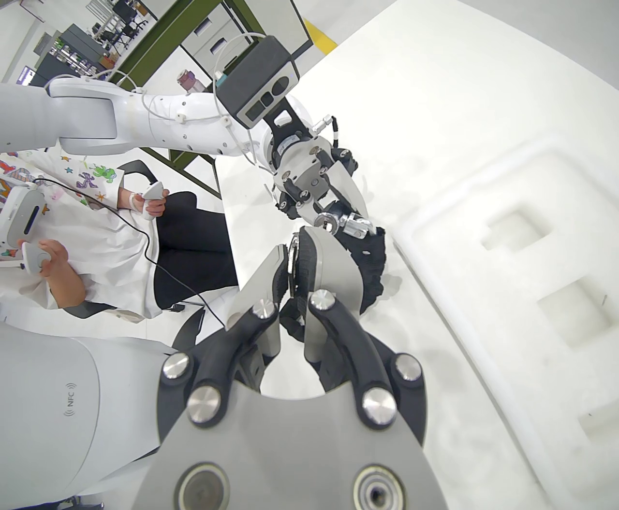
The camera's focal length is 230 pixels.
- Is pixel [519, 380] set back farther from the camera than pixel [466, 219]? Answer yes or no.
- no
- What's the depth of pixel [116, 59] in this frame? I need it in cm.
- Close to 402.0 cm.
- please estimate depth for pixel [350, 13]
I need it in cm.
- Roughly 154.7 cm from the viewpoint.
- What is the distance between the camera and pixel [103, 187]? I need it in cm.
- 70.1 cm or so.
